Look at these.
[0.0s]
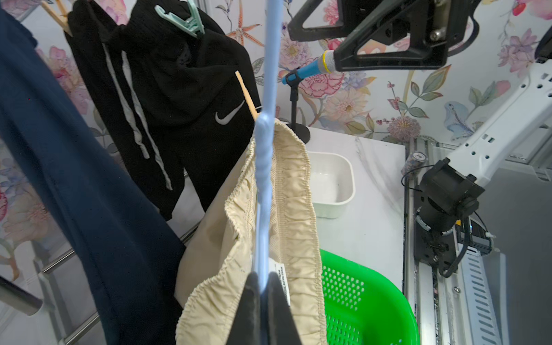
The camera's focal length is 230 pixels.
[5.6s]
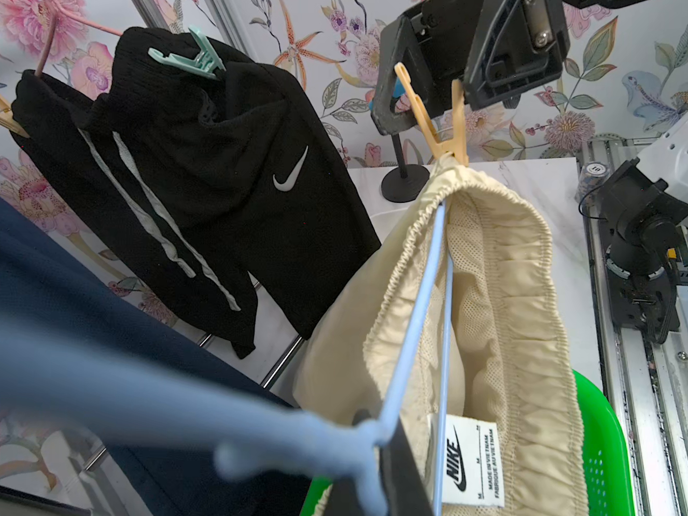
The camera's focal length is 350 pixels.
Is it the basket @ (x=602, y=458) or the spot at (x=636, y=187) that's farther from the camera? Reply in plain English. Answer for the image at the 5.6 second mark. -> The more distant is the spot at (x=636, y=187).
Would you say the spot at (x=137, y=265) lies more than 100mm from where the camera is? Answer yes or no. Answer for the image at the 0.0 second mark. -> yes
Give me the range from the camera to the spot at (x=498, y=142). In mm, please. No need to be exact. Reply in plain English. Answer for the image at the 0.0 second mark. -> About 396mm from the camera.
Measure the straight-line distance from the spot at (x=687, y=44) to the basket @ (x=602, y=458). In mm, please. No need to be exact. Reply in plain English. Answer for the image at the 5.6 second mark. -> Estimated: 634mm.
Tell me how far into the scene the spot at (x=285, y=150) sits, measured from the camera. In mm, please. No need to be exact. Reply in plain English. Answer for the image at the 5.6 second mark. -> Somewhere near 327mm.
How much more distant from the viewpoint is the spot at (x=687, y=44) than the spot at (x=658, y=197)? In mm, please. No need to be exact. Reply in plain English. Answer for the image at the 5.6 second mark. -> Estimated 141mm.
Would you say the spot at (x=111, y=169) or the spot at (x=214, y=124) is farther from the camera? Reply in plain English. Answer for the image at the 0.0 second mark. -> It's the spot at (x=214, y=124).
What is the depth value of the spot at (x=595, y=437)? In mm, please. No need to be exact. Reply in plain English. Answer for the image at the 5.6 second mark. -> Maybe 304mm.
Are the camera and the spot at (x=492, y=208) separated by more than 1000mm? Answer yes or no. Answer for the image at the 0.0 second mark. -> no
